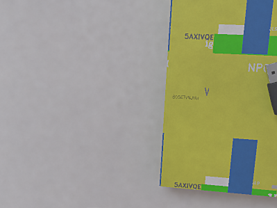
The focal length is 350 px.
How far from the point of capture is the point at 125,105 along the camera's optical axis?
26.1 centimetres

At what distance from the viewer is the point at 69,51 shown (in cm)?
26.2

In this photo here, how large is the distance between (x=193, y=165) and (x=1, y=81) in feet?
0.520

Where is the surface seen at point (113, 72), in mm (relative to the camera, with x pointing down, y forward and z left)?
(-23, 260, 18)

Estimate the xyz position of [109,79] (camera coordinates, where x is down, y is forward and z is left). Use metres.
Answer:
(-0.018, 0.261, 0.022)

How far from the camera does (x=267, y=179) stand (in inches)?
9.34

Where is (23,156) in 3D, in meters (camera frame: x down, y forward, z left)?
(0.042, 0.276, 0.091)

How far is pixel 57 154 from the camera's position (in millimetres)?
273

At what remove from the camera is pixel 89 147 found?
0.268 meters

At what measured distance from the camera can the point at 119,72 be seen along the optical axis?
0.259 meters

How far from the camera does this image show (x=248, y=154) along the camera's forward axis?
23.7cm

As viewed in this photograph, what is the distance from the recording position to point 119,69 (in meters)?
0.259

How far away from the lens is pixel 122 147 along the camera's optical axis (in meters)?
0.265
